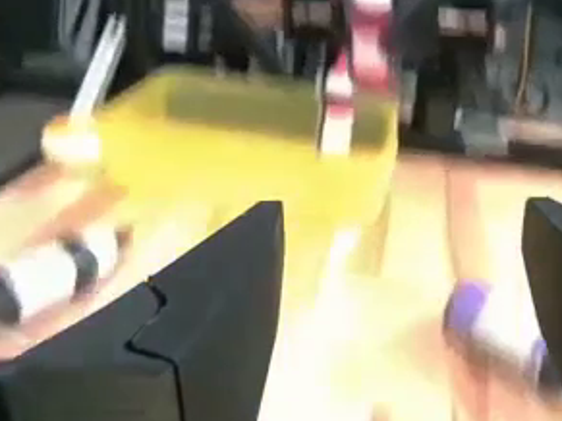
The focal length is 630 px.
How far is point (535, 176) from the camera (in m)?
0.70
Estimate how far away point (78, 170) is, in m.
0.57
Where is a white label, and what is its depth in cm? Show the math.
Pixel: (41, 273)
Edge pixels: (14, 291), (74, 265)
Size in pixels = √((74 − 14)² + (291 − 265)²) = 65 px
Real size ≈ 3.6 cm
Distance from the camera = focal length × real size ÷ size in pixels = 630 × 3.6 ÷ 65 = 34.9 cm
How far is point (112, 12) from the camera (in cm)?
71.0
